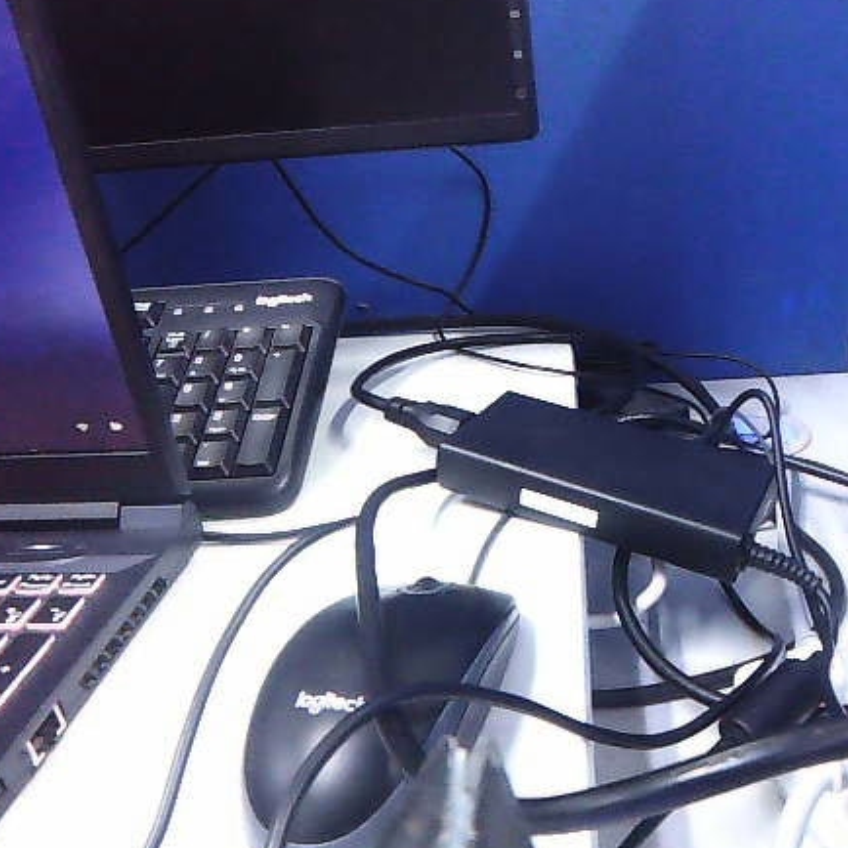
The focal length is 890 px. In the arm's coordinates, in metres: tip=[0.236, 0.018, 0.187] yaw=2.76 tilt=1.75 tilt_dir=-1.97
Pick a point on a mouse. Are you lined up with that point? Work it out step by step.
Mouse: at (317, 651)
Going straight down, the gripper lands: below the image
Error right in the image ≈ -0.064 m
Error up in the image ≈ 0.127 m
Image right, in the arm's axes = (cos(yaw), sin(yaw)) = (cos(2.76), sin(2.76)) = (-0.928, 0.372)
Image up, in the arm's axes = (-sin(yaw), cos(yaw)) = (-0.372, -0.928)
Move = error right × image right + error up × image up = -0.064 × (-0.928, 0.372) + 0.127 × (-0.372, -0.928) = (0.012, -0.142) m
New position = tip + move = (0.236, 0.018) + (0.012, -0.142) = (0.248, -0.124) m
Length of the move = √(0.012² + (-0.142)²) = 0.143 m
Lined up (within 0.02 m)? 0.143 ≥ 0.02, so no
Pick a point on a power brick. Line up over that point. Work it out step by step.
Power brick: at (606, 477)
Going straight down, the gripper lands: below the image
Error right in the image ≈ 0.020 m
Error up in the image ≈ 0.242 m
Image right, in the arm's axes = (cos(yaw), sin(yaw)) = (cos(2.76), sin(2.76)) = (-0.928, 0.372)
Image up, in the arm's axes = (-sin(yaw), cos(yaw)) = (-0.372, -0.928)
Move = error right × image right + error up × image up = 0.020 × (-0.928, 0.372) + 0.242 × (-0.372, -0.928) = (-0.109, -0.217) m
New position = tip + move = (0.236, 0.018) + (-0.109, -0.217) = (0.127, -0.199) m
Length of the move = √((-0.109)² + (-0.217)²) = 0.243 m
Lined up to begin with (within 0.02 m)? 0.243 ≥ 0.02, so no
